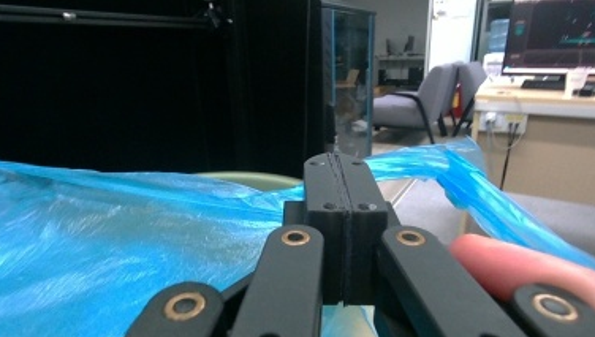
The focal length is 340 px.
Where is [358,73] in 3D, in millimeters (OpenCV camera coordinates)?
(322, -501, 1800)

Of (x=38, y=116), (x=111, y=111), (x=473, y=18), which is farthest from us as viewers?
(x=473, y=18)

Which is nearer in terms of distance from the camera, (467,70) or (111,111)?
(111,111)

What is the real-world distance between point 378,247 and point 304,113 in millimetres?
1378

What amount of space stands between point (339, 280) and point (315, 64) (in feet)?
4.65

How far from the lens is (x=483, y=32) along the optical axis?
4.30 metres

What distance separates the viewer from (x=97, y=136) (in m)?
1.14

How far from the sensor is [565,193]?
4.367 ft

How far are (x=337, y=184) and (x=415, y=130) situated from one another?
11.450 ft

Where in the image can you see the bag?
(89,234)

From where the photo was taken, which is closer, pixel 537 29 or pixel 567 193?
pixel 567 193

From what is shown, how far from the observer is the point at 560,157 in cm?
130.4

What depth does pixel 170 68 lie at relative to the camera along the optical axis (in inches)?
51.43

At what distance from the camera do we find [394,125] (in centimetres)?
325.9

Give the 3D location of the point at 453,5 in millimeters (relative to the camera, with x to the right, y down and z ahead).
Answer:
(1983, -2072, 4274)

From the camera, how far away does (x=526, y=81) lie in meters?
1.60

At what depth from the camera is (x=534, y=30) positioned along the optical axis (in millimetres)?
1574

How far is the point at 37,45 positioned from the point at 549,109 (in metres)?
1.72
